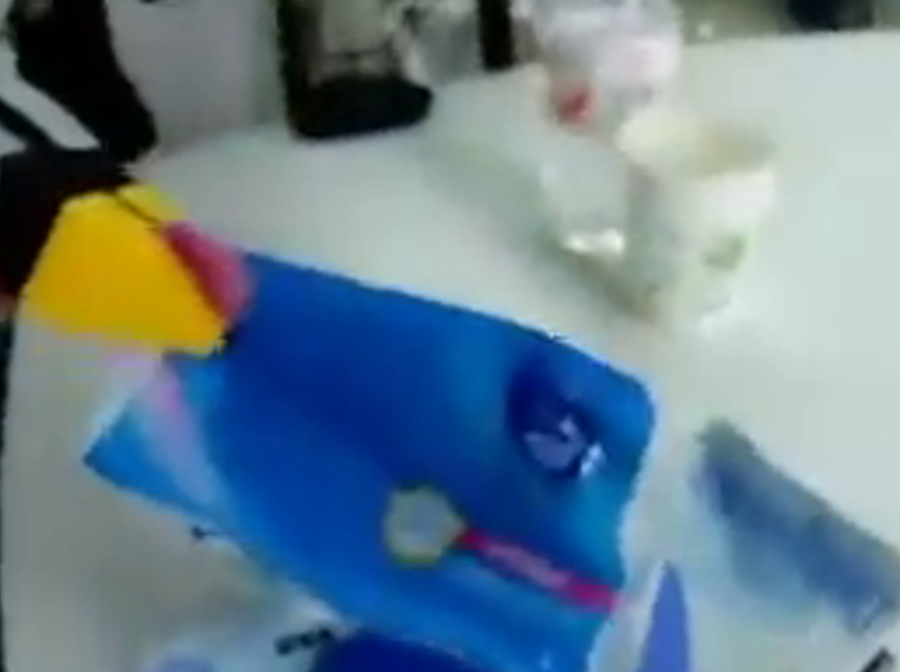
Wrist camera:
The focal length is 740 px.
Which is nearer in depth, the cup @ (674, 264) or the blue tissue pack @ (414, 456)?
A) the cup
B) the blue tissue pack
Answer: B)
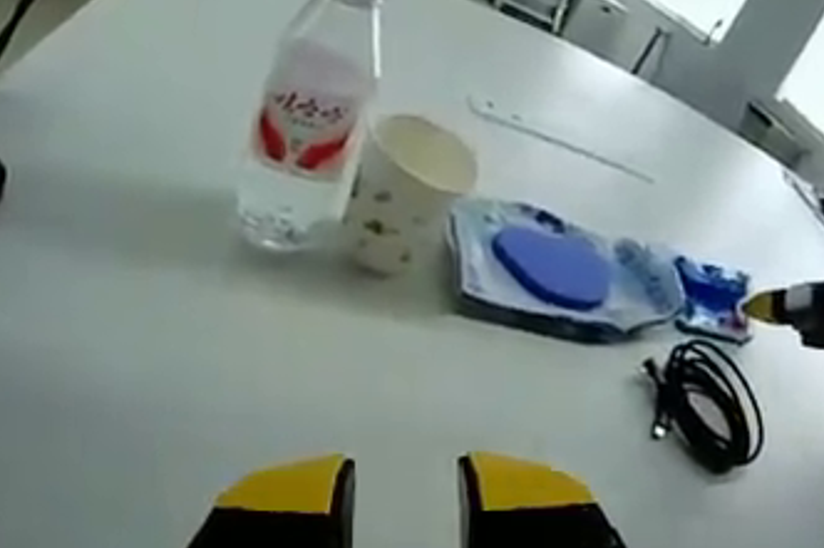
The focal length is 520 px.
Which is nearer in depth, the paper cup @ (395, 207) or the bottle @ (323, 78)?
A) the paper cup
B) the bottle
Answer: B)
